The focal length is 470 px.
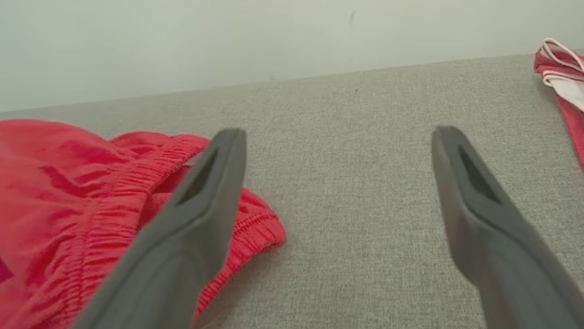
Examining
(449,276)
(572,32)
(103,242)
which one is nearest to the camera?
(103,242)

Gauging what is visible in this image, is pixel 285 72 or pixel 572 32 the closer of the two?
pixel 572 32

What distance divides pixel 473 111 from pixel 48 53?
1.855 ft

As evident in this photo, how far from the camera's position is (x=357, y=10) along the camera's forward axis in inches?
20.38

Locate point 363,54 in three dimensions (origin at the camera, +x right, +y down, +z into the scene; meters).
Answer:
(0.086, -0.131, 0.549)

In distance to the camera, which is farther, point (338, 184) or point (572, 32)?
point (572, 32)

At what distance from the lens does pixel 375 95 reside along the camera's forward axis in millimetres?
350

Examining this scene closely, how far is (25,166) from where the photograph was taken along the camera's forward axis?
0.681ft

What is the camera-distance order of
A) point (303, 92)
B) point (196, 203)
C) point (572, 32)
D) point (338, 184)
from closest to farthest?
point (196, 203), point (338, 184), point (303, 92), point (572, 32)

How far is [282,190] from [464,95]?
5.86 inches

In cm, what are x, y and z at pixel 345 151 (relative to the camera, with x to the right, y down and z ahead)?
(3.4, -0.8, 29.3)

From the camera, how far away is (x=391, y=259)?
220 mm

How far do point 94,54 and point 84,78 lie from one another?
0.143 feet

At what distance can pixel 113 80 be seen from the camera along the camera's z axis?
2.113ft

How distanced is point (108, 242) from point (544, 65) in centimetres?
28.2

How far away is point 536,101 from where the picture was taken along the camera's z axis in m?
0.294

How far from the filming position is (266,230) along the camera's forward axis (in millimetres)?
228

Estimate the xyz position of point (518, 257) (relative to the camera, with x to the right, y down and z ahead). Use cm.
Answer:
(3.5, 1.5, 7.2)

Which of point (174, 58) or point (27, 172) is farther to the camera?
point (174, 58)

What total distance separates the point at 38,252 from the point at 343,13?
425mm

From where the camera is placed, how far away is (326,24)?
0.536 metres

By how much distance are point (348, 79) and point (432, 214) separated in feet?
0.617

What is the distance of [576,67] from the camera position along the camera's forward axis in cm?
27.5
